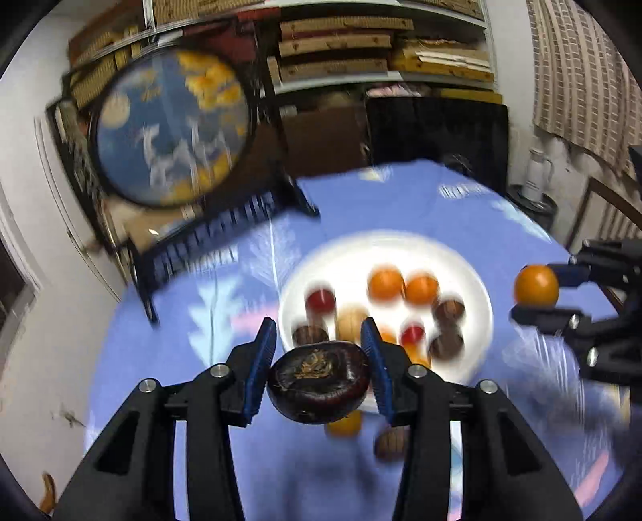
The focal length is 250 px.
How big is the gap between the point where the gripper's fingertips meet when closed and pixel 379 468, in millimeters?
166

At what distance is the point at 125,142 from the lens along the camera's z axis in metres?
0.263

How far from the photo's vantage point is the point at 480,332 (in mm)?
222

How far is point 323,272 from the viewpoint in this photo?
34.8cm

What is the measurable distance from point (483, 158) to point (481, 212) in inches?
42.50

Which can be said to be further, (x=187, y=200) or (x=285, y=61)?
(x=285, y=61)

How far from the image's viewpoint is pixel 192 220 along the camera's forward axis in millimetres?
401

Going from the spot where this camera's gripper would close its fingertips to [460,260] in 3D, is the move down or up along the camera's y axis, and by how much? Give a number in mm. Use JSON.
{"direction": "up", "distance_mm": 39}

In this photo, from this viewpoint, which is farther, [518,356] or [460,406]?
[518,356]

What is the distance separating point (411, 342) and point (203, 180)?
0.407 meters

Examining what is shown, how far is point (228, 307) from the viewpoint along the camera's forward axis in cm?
34.7

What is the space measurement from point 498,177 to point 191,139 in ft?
5.392

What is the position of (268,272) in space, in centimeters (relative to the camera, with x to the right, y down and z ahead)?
(-8.1, 1.4, 39.7)

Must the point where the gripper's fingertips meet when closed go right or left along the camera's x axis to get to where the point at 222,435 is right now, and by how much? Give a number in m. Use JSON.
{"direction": "left", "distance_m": 0.026}

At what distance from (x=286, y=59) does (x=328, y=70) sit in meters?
0.206

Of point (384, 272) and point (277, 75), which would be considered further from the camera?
point (277, 75)

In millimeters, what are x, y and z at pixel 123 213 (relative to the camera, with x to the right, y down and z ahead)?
(-1043, -270, 1004)

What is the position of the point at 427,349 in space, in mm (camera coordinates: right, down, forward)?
(122, 96, 245)

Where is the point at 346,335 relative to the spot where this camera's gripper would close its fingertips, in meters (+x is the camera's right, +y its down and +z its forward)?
(0.031, 0.041, 0.121)

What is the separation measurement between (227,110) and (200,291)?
1.055ft

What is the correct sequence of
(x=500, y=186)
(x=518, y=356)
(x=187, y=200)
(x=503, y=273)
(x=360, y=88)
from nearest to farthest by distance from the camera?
(x=518, y=356)
(x=503, y=273)
(x=187, y=200)
(x=360, y=88)
(x=500, y=186)

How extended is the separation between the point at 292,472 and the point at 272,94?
0.576 meters

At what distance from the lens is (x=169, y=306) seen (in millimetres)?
369

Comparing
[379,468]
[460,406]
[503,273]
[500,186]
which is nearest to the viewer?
[460,406]

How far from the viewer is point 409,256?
0.349 m

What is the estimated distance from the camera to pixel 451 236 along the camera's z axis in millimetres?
384

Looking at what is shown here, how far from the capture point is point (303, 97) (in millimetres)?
1010
